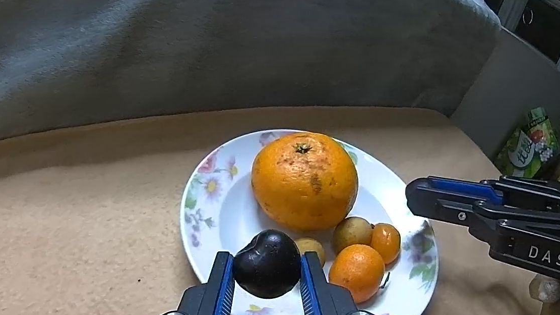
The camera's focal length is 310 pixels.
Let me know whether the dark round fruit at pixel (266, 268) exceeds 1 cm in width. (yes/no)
yes
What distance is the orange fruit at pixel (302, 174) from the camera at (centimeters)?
19 cm
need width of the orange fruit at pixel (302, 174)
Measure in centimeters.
7 cm
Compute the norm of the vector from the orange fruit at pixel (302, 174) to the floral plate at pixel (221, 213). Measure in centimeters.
6 cm
